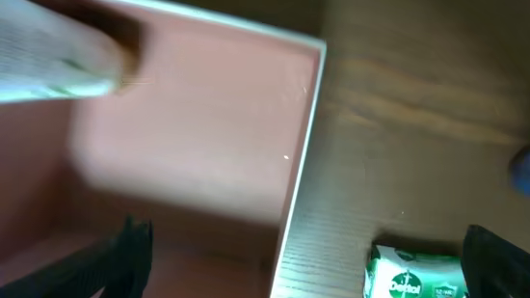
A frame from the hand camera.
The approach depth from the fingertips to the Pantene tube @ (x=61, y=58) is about 10.1 cm.
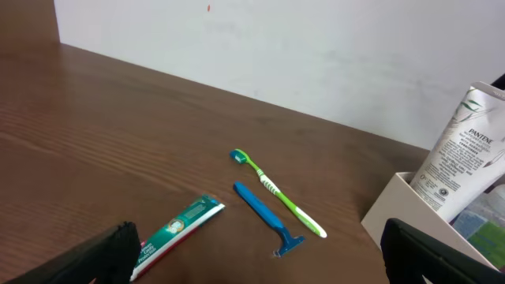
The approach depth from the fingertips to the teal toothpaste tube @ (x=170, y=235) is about 11.3 cm.
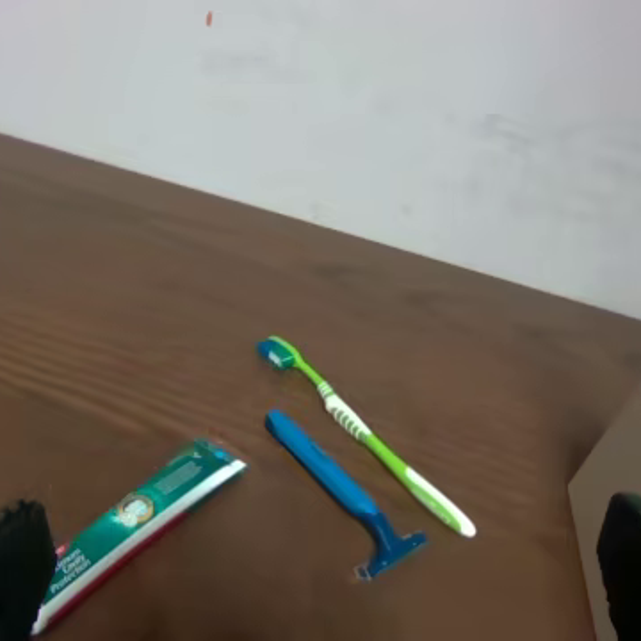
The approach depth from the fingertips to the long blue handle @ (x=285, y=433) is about 20.2 cm.
